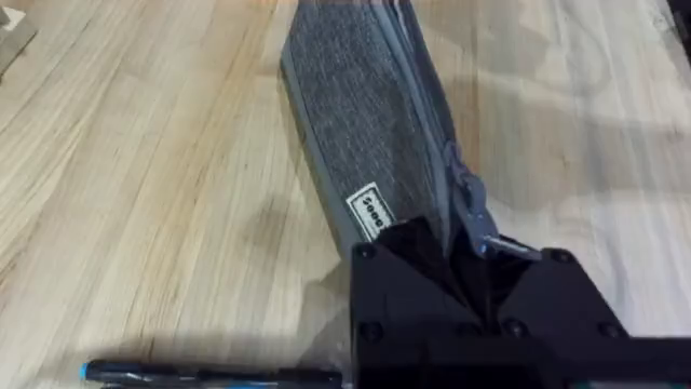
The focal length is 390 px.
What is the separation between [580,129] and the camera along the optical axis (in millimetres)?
343

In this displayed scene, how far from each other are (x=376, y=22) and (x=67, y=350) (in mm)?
227

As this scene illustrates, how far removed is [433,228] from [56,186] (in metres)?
0.219

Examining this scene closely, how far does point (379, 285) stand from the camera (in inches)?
5.60

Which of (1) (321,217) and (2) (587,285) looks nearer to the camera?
(2) (587,285)

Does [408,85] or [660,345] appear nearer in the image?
[660,345]

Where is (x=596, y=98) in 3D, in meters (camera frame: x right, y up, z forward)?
(0.235, 0.092, 0.364)

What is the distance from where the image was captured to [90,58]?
275mm

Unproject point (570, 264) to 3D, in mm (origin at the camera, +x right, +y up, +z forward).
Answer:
(90, -26, 154)

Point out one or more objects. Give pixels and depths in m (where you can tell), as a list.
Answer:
- bag [362, 130]: 0.201 m
- black pen [205, 374]

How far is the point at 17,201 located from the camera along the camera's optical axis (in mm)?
226

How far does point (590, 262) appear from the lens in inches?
11.27

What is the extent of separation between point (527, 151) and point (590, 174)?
0.056 metres

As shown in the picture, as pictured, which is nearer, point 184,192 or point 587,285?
point 587,285

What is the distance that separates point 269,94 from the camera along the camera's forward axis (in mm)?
292

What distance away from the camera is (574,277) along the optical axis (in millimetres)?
148

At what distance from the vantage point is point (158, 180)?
0.811 ft

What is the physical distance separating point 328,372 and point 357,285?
0.095m
